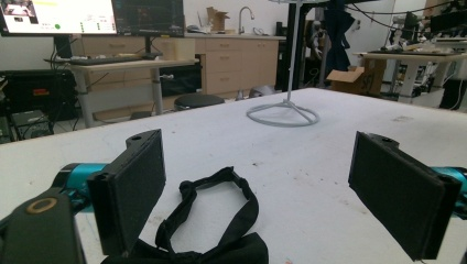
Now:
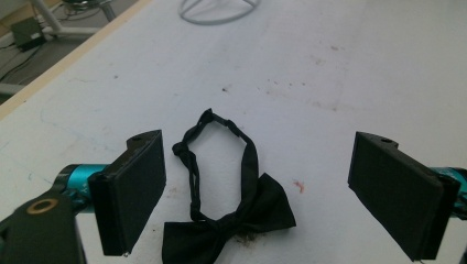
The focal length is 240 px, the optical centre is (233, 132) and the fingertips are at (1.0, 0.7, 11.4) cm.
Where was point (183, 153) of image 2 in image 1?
[187, 189]
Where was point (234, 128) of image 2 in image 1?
[245, 188]
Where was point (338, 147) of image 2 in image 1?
[356, 247]
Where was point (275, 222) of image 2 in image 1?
out of view
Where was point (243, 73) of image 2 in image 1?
[279, 159]
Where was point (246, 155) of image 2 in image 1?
[243, 209]
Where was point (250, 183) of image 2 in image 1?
[233, 233]
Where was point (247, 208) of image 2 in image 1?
[215, 251]
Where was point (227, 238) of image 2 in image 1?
out of view
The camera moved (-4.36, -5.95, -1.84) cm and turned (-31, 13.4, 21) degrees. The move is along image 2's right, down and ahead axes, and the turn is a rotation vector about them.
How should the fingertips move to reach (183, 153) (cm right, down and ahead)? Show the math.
In image 1: (187, 189)
Lens distortion: small
Without the rotation = (187, 189) rotated by (31, -13.4, -21) degrees = (126, 83)
Shift in y = 83 − 153 = -70 px
Pixels from centre = 83 − 132 = -49 px
Depth = (focal length × move down − pixels from centre × move ahead) ÷ shift = (240 × (-5.95) − (-49) × (-1.84)) ÷ (-70) = (-1428 − 90.16) ÷ (-70) = -1518.16 ÷ (-70) = 21.7 cm
Right of the camera = (x − centre x) × depth ÷ focal length = (183 − 233) × 21.7 ÷ 240 = -4.5 cm
Down from the camera = (y − centre y) × depth ÷ focal length = (153 − 132) × 21.7 ÷ 240 = 1.9 cm
From the fingertips = (right, down, depth) − fingertips = (-4.5, 1.9, 21.7) − (1.0, 0.7, 11.4) = (-5.5, 1.2, 10.3) cm
Would closing now pinch that exact spot? no
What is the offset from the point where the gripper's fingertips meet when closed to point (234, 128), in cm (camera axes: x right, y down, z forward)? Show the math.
In image 1: (245, 188)
Lens distortion: small
Without the rotation = (245, 188) rotated by (31, -13.4, -21) degrees = (183, 59)
Shift in y = 59 − 128 = -69 px
Pixels from centre = 59 − 132 = -73 px
Depth = (focal length × move down − pixels from centre × move ahead) ÷ shift = (240 × (-5.95) − (-73) × (-1.84)) ÷ (-69) = (-1428 − 134.32) ÷ (-69) = -1562.32 ÷ (-69) = 22.6 cm
Right of the camera = (x − centre x) × depth ÷ focal length = (234 − 233) × 22.6 ÷ 240 = 0.1 cm
Down from the camera = (y − centre y) × depth ÷ focal length = (128 − 132) × 22.6 ÷ 240 = -0.4 cm
From the fingertips = (right, down, depth) − fingertips = (0.1, -0.4, 22.6) − (1.0, 0.7, 11.4) = (-0.9, -1.1, 11.2) cm
Would closing now pinch that exact spot? no
